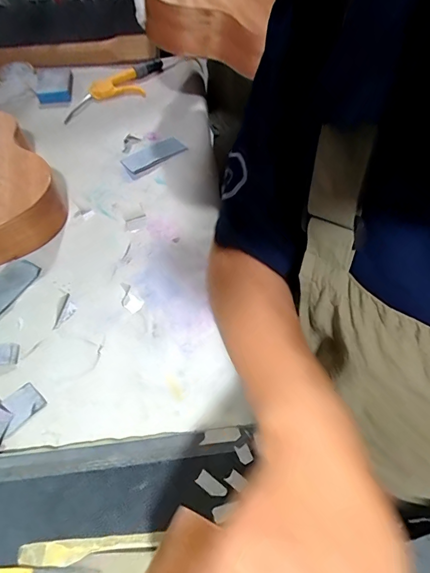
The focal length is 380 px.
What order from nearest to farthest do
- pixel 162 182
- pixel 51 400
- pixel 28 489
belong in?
pixel 28 489 → pixel 51 400 → pixel 162 182

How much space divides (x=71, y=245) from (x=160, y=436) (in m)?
0.345

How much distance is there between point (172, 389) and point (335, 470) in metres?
0.323

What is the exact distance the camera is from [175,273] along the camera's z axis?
592 millimetres

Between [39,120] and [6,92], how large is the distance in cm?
10.8

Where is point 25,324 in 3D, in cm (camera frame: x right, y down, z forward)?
(-27.6, 5.5, 55.1)

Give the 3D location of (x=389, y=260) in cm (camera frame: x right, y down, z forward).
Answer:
(9.0, -1.3, 19.6)

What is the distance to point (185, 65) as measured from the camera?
34.46 inches

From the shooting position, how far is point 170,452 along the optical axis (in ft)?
1.450

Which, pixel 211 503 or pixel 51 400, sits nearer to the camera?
pixel 211 503

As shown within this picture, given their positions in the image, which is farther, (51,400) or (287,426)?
(51,400)

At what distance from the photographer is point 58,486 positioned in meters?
0.424

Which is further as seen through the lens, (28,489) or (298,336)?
(28,489)

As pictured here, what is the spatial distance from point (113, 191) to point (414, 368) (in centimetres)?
61.9

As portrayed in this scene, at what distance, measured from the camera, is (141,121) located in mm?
765

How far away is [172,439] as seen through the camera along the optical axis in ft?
1.477

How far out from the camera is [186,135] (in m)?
0.769

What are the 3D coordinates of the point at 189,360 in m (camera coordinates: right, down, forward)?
(-0.035, 0.099, 0.509)

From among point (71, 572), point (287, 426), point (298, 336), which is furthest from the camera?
point (71, 572)

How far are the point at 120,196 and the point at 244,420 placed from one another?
450 mm

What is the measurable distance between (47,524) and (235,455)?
21.3 cm

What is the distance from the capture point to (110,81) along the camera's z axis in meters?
0.812

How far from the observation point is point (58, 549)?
39.4cm
